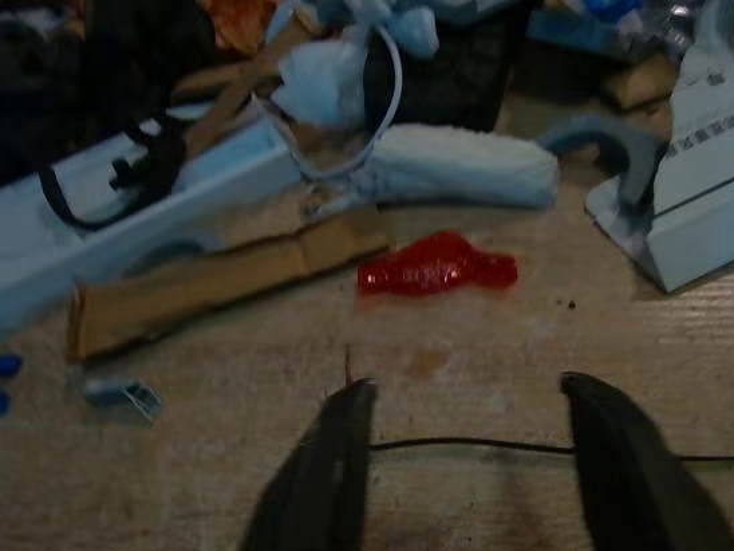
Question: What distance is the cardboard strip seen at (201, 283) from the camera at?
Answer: Approx. 22.2cm

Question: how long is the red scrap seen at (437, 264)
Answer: Approx. 6.1cm

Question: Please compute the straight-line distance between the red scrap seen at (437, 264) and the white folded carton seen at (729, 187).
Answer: Approx. 10.4cm

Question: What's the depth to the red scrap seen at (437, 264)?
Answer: Approx. 20.8cm

